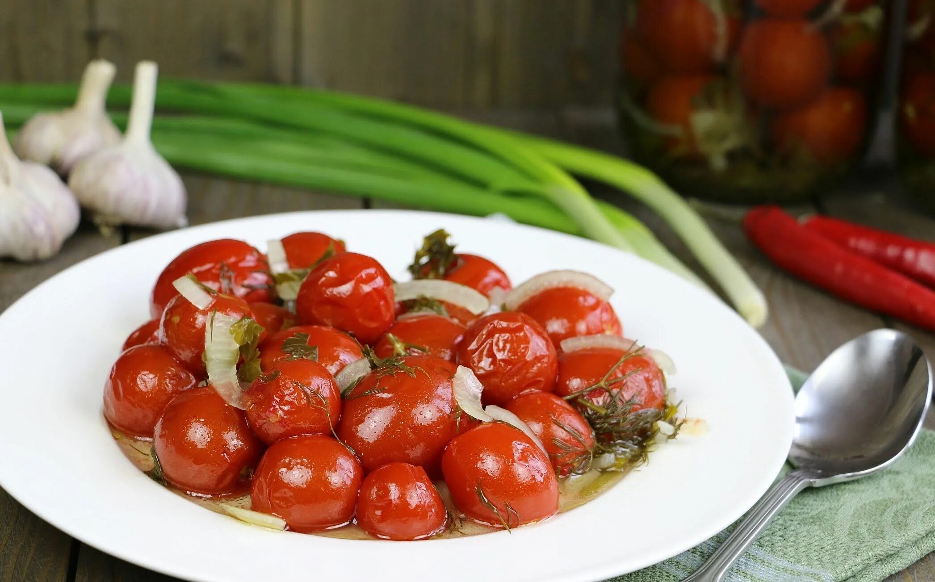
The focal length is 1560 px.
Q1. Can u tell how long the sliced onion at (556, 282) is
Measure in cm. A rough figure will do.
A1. 4 cm.

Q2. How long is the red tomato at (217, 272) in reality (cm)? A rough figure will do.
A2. 4 cm.

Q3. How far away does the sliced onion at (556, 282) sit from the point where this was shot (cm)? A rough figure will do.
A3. 54 cm.

